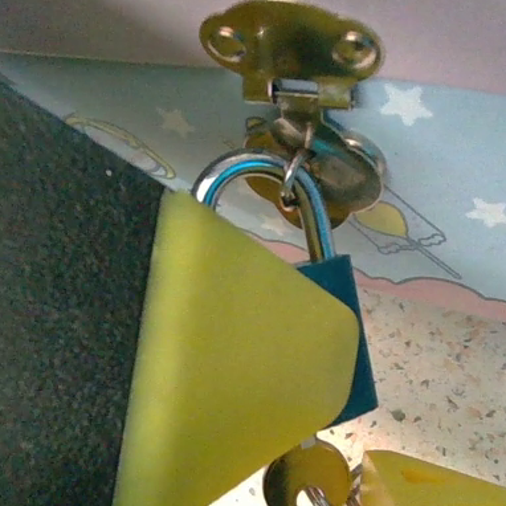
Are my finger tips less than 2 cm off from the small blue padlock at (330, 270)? no
